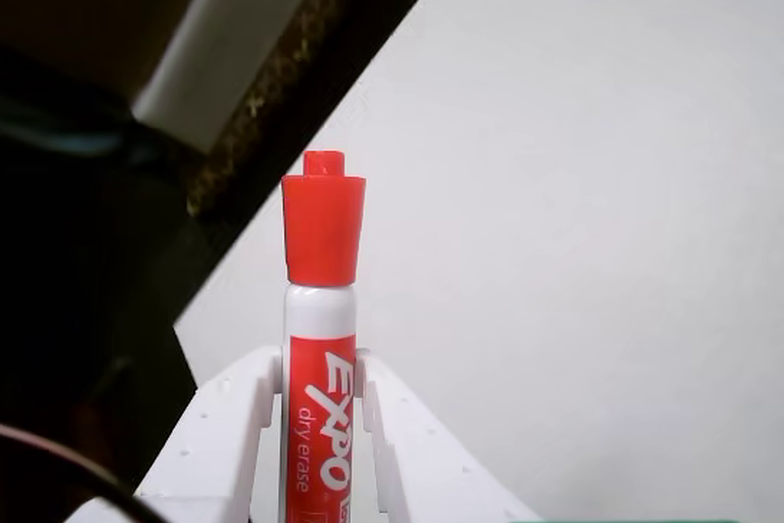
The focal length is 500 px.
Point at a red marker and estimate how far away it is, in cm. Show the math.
Pixel: (310, 447)
Edge pixels: (282, 373), (351, 374)
Apparent span = √((351 - 282)² + (374 - 373)²) = 69 px
Physical span ≈ 1.8 cm
Distance = focal length · physical span / apparent span = 500 · 1.8 / 69 = 13.0 cm
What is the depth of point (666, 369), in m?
0.222
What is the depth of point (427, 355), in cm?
30.1
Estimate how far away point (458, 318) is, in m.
0.291
